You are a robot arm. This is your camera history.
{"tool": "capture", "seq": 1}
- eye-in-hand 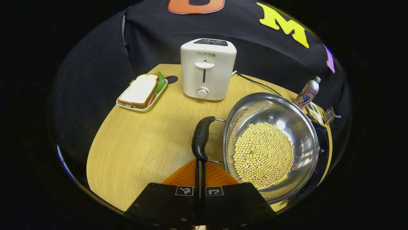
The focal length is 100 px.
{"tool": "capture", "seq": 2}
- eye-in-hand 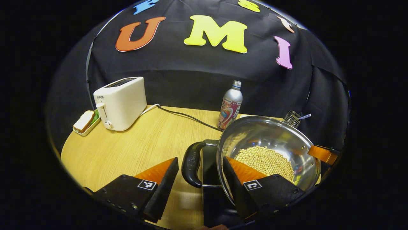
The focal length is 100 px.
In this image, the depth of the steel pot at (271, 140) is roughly 25.2 centimetres.
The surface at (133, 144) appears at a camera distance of 24.6 centimetres.
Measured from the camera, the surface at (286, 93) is 48.6 centimetres away.
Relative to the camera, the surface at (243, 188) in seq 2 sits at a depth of 6.3 centimetres.
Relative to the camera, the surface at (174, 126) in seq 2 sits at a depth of 35.0 centimetres.
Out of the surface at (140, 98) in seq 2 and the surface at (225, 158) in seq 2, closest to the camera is the surface at (225, 158) in seq 2.
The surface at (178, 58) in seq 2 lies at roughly 44.7 centimetres from the camera.
